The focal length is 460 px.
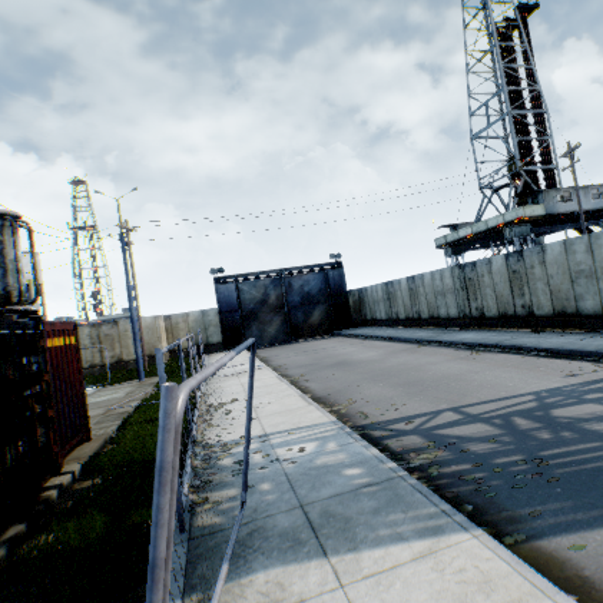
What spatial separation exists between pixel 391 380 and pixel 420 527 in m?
9.49

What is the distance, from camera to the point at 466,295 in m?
23.2

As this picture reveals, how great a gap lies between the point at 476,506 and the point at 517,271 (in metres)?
15.8

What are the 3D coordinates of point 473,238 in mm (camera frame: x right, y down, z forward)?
(14651, -5312, 36948)

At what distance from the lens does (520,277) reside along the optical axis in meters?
18.6

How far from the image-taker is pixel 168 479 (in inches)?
86.4

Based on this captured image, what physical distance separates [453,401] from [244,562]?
6.63 metres

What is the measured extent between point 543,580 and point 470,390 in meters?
7.72

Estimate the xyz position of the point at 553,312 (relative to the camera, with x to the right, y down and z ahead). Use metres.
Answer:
(10.03, 0.48, 17.02)

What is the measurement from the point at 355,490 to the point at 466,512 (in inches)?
55.9

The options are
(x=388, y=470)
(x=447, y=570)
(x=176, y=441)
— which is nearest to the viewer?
(x=176, y=441)

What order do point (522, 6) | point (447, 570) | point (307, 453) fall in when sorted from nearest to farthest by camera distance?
point (447, 570) < point (307, 453) < point (522, 6)

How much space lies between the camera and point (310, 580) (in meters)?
4.28

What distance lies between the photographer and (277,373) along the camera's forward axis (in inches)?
816

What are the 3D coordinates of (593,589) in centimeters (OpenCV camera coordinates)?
(238, 234, 356)

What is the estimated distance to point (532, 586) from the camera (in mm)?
3484

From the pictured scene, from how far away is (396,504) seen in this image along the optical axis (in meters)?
5.36

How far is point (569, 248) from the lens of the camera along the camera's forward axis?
15649 mm

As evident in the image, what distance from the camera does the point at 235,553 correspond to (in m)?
5.09

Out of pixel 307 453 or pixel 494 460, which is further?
pixel 307 453

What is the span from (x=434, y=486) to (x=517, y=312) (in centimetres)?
1541

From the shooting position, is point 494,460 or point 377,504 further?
point 494,460

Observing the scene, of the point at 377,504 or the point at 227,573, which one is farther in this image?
the point at 377,504
